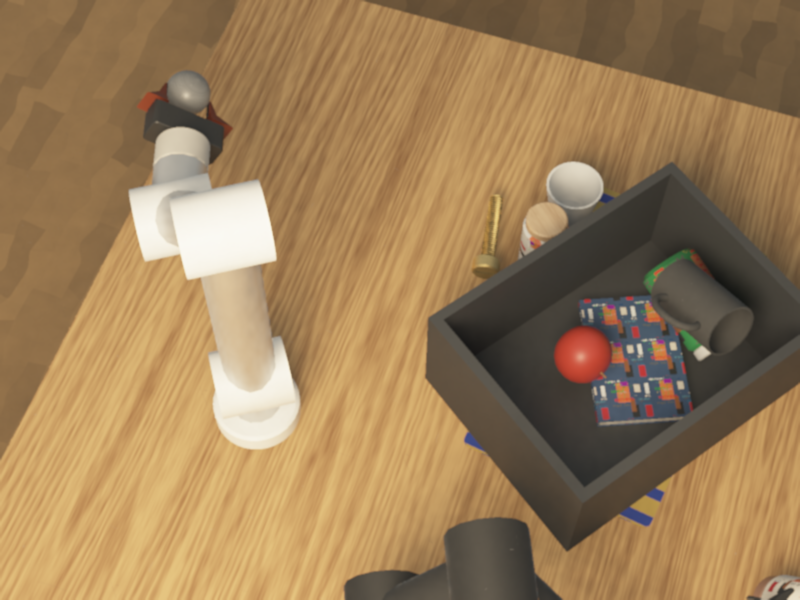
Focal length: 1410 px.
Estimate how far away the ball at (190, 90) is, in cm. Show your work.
True size ~ 5.4 cm
Edges: (168, 81), (209, 98)
Size in pixels = sqrt((209 - 168)**2 + (98 - 81)**2) = 44 px
Depth = focal length * true size / size in pixels = 1410 * 5.4 / 44 = 173.0 cm
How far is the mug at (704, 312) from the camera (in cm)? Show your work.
True size ~ 13.2 cm
Edges: (659, 275), (740, 342)
Size in pixels = sqrt((740 - 659)**2 + (342 - 275)**2) = 105 px
Depth = focal length * true size / size in pixels = 1410 * 13.2 / 105 = 177.3 cm
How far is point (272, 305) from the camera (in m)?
1.947
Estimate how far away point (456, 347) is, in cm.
172.3
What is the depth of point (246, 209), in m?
1.419
